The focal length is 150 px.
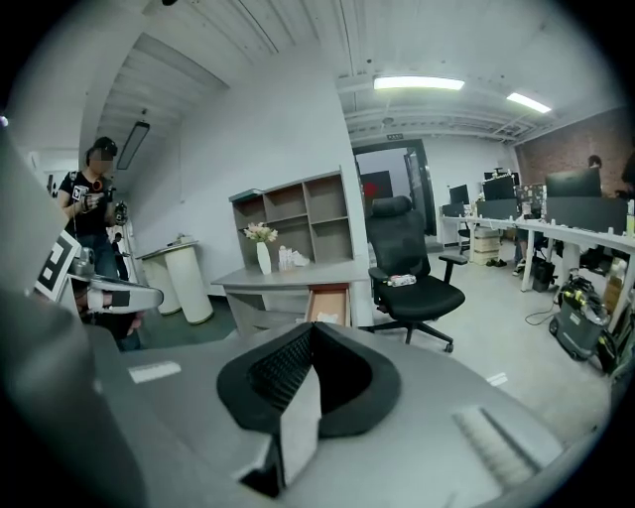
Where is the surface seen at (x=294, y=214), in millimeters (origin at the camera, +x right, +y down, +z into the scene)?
(-155, -259, 1093)

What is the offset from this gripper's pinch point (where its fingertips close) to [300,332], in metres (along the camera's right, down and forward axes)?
(-0.003, 0.001, -0.017)

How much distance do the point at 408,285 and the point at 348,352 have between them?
45.09 inches

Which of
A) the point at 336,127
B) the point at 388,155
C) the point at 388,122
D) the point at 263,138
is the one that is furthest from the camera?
the point at 388,155

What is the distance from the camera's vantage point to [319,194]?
1.01m

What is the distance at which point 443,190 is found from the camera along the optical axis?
254.9 cm

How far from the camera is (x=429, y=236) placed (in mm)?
3114

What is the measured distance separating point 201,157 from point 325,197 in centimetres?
149.4

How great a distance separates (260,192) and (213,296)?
4.711 feet

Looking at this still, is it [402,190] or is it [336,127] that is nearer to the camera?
[336,127]

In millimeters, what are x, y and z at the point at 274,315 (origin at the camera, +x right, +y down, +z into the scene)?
(-345, 554, 1188)

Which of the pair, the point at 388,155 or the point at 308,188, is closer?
the point at 308,188

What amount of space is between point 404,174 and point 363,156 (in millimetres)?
1094

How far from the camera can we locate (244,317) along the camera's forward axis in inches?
41.37

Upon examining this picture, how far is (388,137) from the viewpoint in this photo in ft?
8.08

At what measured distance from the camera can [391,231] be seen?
1.16 m

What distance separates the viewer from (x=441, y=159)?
2408mm

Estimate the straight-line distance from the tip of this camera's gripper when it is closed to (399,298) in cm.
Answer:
94.0

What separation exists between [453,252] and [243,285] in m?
3.80

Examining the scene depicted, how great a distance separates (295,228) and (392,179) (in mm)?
3350

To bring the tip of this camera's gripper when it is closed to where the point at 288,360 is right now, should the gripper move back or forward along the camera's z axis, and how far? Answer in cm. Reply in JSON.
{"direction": "back", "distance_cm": 3.1}

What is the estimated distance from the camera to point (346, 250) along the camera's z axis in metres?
1.04

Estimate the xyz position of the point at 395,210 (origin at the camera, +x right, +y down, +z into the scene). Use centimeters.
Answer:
(67.4, -32.6, 115.4)

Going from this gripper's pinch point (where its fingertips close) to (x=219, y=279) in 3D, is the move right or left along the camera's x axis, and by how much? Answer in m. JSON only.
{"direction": "left", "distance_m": 0.678}

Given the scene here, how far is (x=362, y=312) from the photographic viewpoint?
1.13 m

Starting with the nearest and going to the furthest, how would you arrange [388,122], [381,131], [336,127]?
[336,127]
[388,122]
[381,131]

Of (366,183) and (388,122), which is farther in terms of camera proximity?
(366,183)
